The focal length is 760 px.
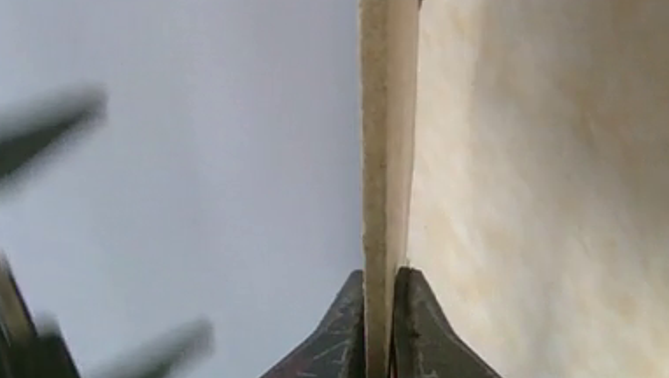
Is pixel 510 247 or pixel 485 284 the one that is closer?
pixel 510 247

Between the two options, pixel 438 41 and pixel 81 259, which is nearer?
pixel 438 41

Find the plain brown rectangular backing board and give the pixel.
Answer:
(387,13)

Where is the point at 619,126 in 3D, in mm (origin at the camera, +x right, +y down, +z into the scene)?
(140, -30, 359)

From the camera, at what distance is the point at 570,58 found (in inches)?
15.19

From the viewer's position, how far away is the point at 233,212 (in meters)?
0.647

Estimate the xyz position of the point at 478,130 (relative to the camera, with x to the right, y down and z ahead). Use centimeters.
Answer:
(9.6, -3.9, 49.2)

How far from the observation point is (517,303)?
1.589 ft

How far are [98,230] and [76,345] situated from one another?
0.353ft

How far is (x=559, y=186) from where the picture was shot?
16.36 inches

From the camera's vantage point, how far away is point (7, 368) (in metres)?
0.294

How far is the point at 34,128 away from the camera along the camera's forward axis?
0.274 m

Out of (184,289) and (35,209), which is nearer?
(35,209)

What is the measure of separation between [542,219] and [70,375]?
267 mm

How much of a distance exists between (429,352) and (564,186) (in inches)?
13.17

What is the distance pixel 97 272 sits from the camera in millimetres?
629

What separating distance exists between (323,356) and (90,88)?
1.661 feet

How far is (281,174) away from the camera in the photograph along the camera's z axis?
0.645 m
